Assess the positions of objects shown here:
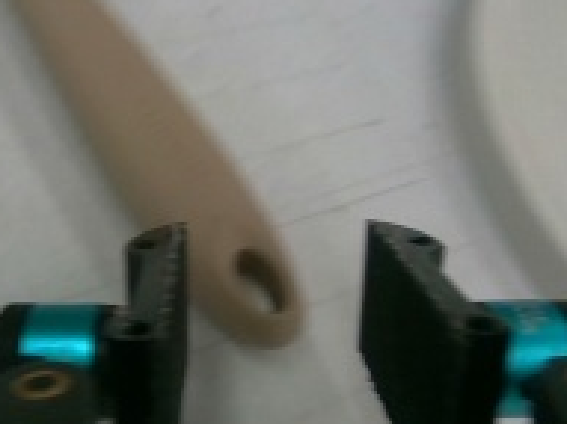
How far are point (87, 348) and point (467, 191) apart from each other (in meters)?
0.115

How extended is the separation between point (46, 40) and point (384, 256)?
0.309 ft

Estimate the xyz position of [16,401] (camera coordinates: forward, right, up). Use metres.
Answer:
(0.062, -0.027, -0.019)

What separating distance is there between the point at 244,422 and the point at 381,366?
0.104ft

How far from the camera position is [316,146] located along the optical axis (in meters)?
0.159

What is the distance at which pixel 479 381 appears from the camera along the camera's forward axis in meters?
0.075

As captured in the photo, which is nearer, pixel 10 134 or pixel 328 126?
pixel 10 134

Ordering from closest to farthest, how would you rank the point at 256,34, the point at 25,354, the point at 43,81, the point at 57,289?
the point at 25,354, the point at 57,289, the point at 43,81, the point at 256,34

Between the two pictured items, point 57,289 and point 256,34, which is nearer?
point 57,289

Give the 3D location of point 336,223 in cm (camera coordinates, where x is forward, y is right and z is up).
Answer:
(14.8, 1.2, -0.3)

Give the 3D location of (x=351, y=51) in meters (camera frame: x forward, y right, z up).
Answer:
(0.181, 0.018, 0.043)

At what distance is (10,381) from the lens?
65 mm

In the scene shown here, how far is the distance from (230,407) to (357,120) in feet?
0.271

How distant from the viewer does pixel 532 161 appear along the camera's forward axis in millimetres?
160

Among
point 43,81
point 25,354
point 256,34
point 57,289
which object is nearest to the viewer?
point 25,354

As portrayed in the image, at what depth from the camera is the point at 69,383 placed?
0.065 metres

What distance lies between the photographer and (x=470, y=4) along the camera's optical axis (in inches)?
8.17

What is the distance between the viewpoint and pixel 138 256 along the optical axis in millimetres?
89

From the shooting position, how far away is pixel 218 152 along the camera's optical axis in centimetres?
13.4

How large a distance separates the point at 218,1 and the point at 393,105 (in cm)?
5.5

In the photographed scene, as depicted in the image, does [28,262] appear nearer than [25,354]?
No

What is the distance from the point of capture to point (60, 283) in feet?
0.400

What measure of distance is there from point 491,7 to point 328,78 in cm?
5.3
